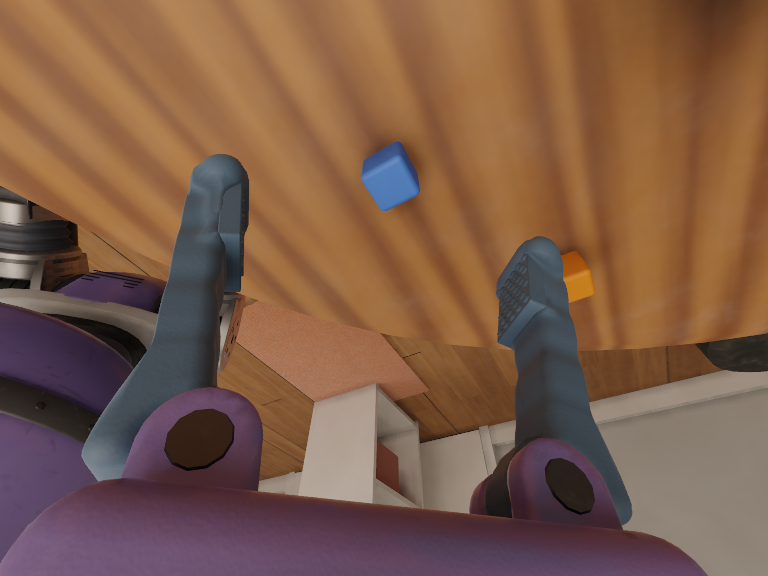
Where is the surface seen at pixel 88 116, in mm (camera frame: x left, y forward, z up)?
(152, 178, 88)

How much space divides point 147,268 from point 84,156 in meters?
1.198

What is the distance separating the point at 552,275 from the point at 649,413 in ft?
6.497

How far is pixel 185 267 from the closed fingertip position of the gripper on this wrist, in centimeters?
7.3

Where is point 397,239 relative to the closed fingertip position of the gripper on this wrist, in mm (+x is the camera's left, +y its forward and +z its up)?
(-8, 92, 9)

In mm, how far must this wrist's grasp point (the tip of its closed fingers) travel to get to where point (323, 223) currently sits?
95

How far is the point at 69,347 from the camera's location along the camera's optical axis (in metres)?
0.416

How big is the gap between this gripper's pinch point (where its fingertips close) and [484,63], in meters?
0.097

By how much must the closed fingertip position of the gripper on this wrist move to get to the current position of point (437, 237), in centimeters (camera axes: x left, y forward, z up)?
(-3.4, 9.1, 1.0)

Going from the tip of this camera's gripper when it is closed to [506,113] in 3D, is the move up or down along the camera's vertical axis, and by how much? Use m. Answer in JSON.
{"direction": "up", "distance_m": 0.066}

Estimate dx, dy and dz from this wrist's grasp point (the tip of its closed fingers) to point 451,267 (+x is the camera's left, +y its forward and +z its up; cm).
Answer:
(-4.6, 10.7, -0.8)

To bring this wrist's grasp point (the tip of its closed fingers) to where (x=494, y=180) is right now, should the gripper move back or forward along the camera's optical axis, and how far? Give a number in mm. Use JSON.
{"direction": "forward", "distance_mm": 65}

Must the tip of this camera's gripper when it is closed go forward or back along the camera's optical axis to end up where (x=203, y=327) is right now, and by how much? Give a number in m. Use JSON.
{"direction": "back", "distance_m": 0.063}

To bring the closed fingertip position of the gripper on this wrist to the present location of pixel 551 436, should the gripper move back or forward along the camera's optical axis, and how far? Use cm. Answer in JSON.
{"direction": "back", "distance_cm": 5.9}

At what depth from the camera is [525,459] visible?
0.213ft

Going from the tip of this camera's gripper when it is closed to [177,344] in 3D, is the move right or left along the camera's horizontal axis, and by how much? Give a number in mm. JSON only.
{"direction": "left", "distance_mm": 40}

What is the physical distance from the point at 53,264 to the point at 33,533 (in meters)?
0.868

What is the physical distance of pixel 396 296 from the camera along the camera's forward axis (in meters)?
0.259

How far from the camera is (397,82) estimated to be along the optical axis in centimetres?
16.7

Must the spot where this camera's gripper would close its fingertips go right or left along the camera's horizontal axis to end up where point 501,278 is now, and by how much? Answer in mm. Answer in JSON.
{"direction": "right", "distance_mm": 47}
